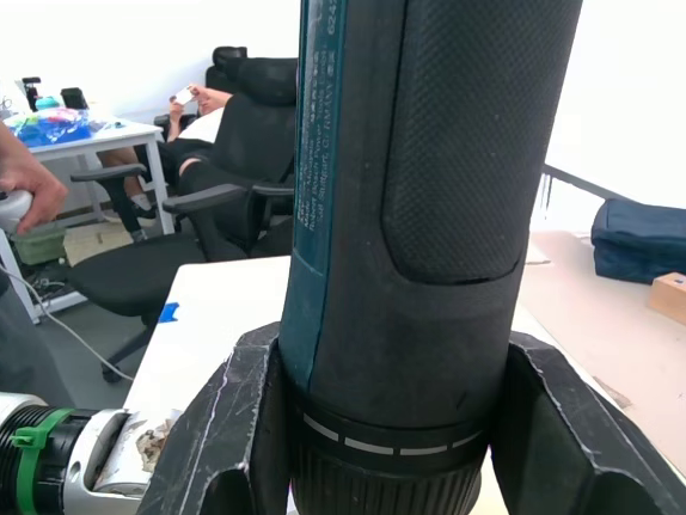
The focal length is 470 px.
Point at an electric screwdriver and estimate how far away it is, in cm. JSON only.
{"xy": [427, 110], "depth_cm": 5.6}
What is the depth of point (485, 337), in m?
0.068
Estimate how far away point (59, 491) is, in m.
0.218
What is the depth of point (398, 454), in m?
0.071
